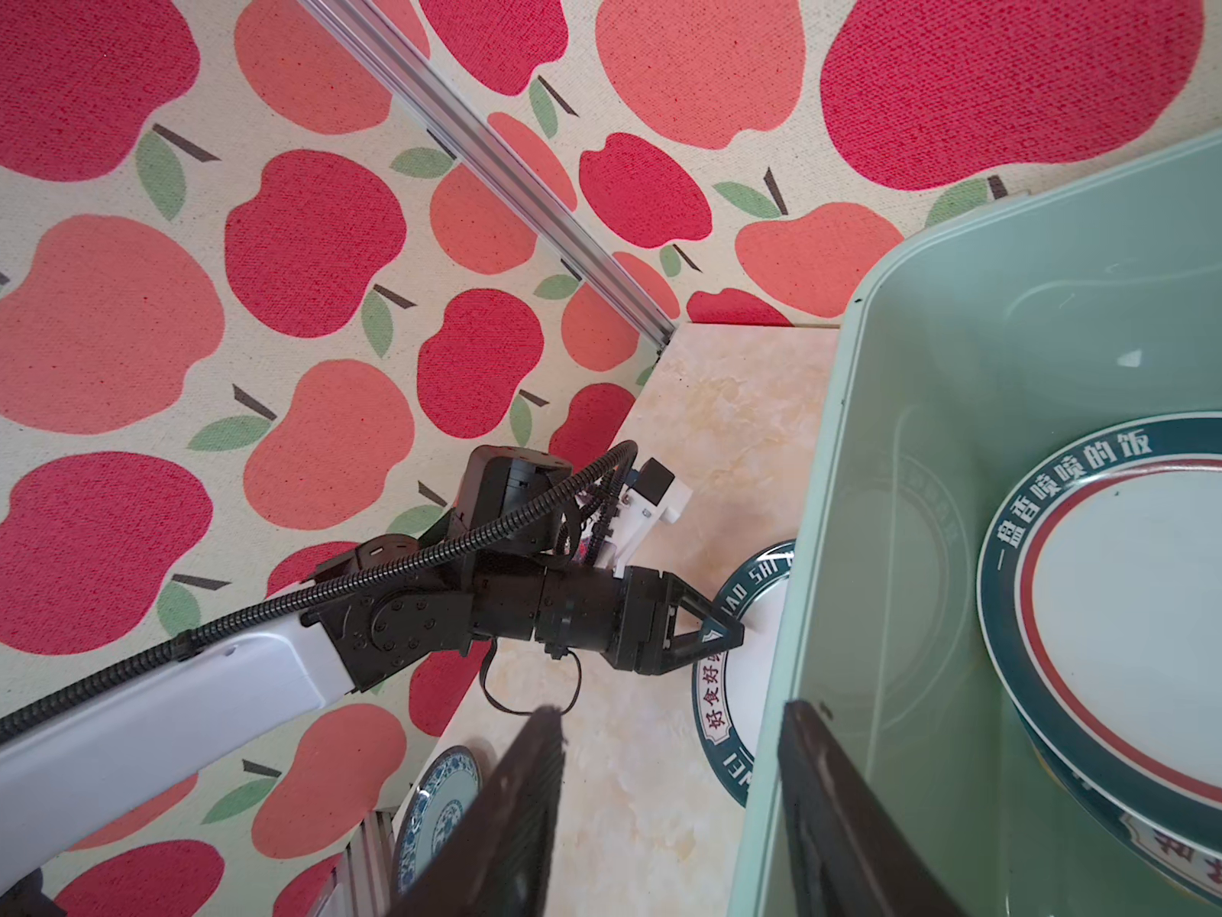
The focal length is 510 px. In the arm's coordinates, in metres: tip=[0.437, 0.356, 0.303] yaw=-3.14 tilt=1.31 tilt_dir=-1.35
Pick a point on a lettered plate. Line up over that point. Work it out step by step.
Lettered plate: at (1188, 568)
Where the gripper would land: (1026, 872)
Error right in the image: about 0.125 m
Error up in the image: about 0.099 m
Image right, in the arm's axes = (cos(yaw), sin(yaw)) = (cos(-3.14), sin(-3.14)) = (-1.000, -0.002)
Image up, in the arm's axes = (-sin(yaw), cos(yaw)) = (0.002, -1.000)
Move = error right * image right + error up * image up = 0.125 * (-1.000, -0.002) + 0.099 * (0.002, -1.000) = (-0.125, -0.099) m
Target = tip + move = (0.437, 0.356) + (-0.125, -0.099) = (0.312, 0.257) m
Distance to move = sqrt((-0.125)^2 + (-0.099)^2) = 0.159 m
Lined up to begin with (within 0.02 m)? 0.159 >= 0.02, so no
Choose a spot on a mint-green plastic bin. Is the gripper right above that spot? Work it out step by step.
Mint-green plastic bin: at (1192, 281)
Where the gripper would land: (1026, 872)
Error right in the image: about 0.161 m
Error up in the image: about 0.151 m
Image right, in the arm's axes = (cos(yaw), sin(yaw)) = (cos(-3.14), sin(-3.14)) = (-1.000, -0.002)
Image up, in the arm's axes = (-sin(yaw), cos(yaw)) = (0.002, -1.000)
Move = error right * image right + error up * image up = 0.161 * (-1.000, -0.002) + 0.151 * (0.002, -1.000) = (-0.161, -0.151) m
Target = tip + move = (0.437, 0.356) + (-0.161, -0.151) = (0.276, 0.205) m
Distance to move = sqrt((-0.161)^2 + (-0.151)^2) = 0.221 m
Lined up (within 0.02 m)? 0.221 >= 0.02, so no
